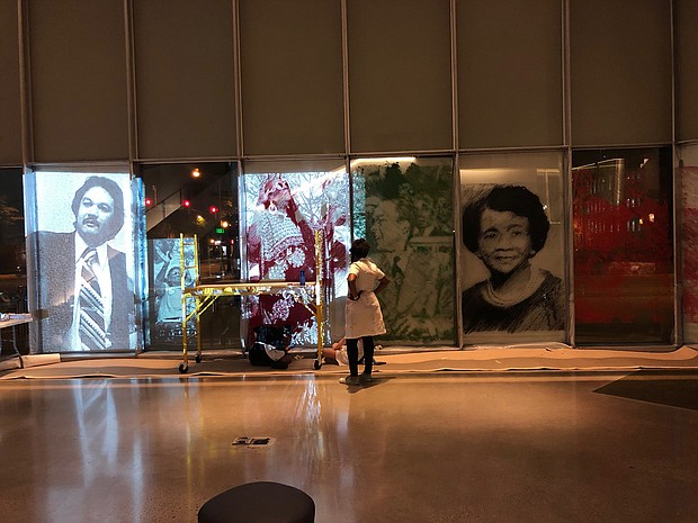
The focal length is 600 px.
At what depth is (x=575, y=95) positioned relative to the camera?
8.36 m

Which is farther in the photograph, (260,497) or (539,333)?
(539,333)

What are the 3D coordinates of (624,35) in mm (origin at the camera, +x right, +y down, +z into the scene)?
(3811, -3133, 8289)

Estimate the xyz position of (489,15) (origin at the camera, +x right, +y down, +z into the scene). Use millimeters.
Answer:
(1962, -3452, 8383)

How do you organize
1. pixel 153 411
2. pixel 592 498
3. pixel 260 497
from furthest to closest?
1. pixel 153 411
2. pixel 592 498
3. pixel 260 497

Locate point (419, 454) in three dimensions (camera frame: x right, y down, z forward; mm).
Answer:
(531, 1460, 4516)

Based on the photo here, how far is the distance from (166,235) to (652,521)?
23.5 ft

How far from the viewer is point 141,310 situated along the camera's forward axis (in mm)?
8742

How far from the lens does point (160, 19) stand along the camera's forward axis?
8555 millimetres

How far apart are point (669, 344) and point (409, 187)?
4277 millimetres

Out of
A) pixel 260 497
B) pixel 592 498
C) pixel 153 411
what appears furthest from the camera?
pixel 153 411

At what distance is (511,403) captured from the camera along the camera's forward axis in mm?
5840

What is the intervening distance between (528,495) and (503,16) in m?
6.81

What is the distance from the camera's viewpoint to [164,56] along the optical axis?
8570 millimetres

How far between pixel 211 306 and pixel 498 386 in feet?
14.1

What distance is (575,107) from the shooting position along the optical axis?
8367mm

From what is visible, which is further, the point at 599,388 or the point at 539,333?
the point at 539,333

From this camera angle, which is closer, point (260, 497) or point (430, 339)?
point (260, 497)

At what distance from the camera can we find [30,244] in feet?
28.4

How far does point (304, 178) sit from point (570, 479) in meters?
5.74

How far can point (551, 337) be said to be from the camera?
8531mm

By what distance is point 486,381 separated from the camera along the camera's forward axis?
6.75 m

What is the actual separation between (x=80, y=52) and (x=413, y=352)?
6412mm
